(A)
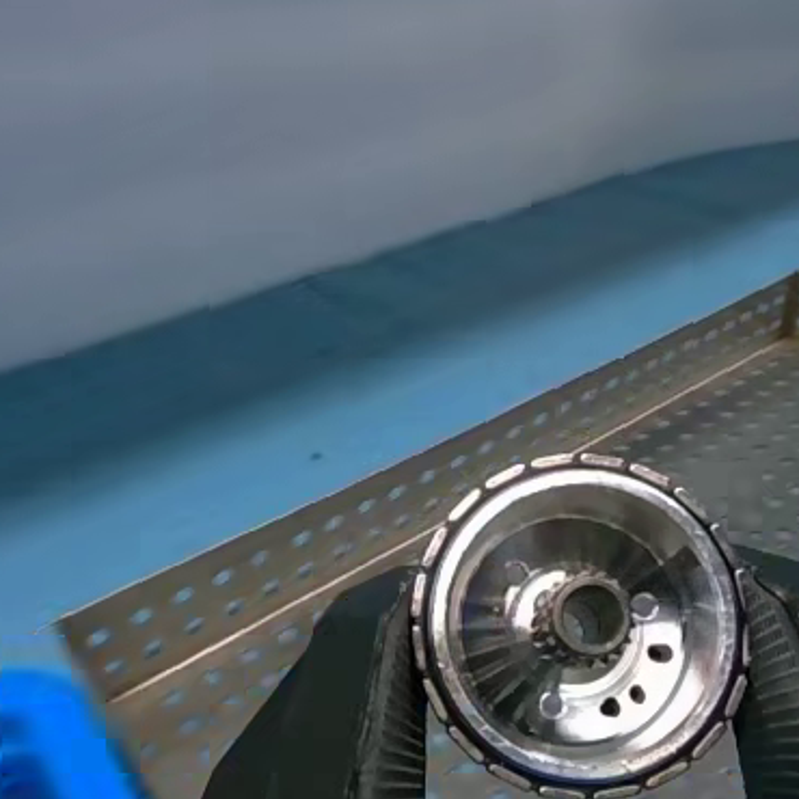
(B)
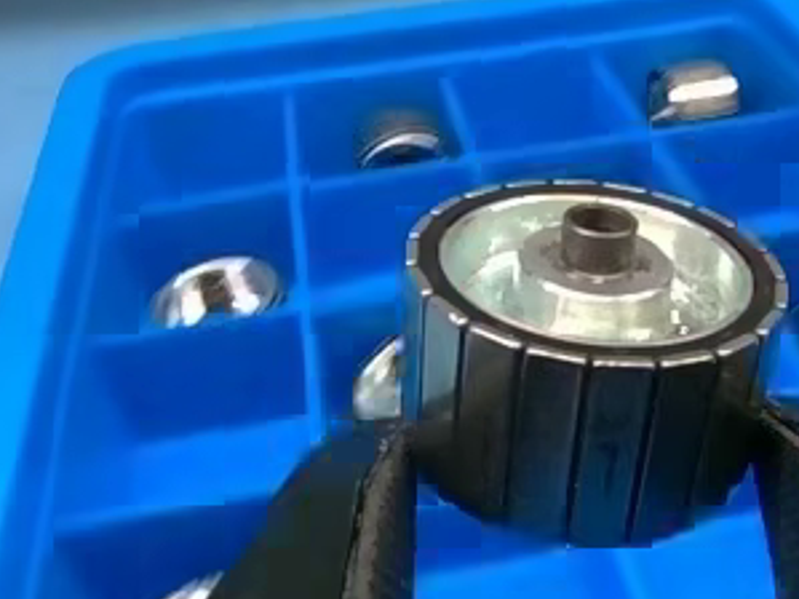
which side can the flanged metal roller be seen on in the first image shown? Right
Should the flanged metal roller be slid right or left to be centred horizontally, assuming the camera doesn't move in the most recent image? Left
